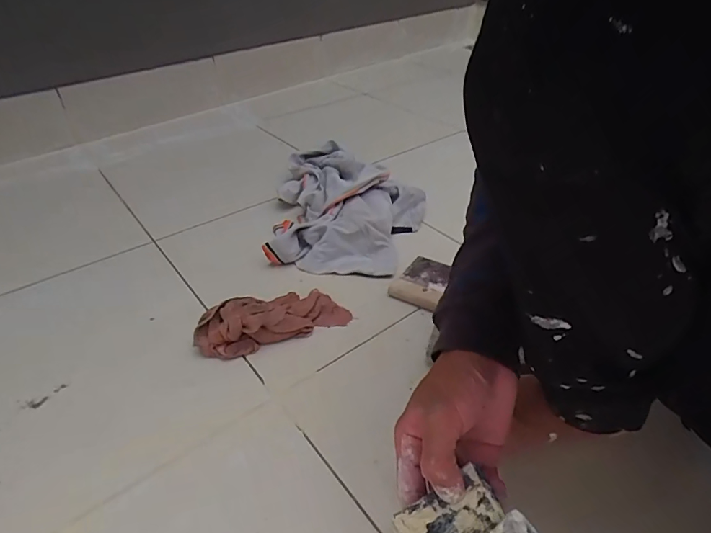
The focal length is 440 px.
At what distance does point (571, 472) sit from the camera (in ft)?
1.372

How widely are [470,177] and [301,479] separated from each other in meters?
0.990

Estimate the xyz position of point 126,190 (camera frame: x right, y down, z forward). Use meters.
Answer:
(-0.562, -0.187, 1.069)

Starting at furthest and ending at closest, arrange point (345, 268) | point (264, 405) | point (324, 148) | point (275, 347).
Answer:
point (324, 148), point (345, 268), point (275, 347), point (264, 405)

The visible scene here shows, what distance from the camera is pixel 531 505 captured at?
0.405 m

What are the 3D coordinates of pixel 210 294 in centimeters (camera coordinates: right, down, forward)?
(-20.5, 4.0, 61.4)

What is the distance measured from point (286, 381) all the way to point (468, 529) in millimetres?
289

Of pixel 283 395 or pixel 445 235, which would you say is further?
pixel 445 235

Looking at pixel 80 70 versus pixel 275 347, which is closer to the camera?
pixel 275 347

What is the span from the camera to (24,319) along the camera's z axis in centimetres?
56.3

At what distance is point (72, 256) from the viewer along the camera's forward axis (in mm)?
869

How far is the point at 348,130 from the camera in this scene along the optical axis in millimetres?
1476

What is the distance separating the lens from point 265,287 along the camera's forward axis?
0.625 metres

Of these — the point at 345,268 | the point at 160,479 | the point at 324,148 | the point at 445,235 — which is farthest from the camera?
the point at 324,148

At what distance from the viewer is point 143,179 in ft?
3.497

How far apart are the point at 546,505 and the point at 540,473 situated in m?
0.027

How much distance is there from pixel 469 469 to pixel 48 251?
2.918ft

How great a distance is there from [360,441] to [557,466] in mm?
193

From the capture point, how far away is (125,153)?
104.8 centimetres

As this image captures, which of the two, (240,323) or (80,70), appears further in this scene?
(80,70)

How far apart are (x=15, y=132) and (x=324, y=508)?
1067 mm

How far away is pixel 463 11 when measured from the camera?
2021 millimetres

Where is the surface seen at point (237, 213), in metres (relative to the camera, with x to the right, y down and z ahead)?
(-0.223, -0.100, 0.825)
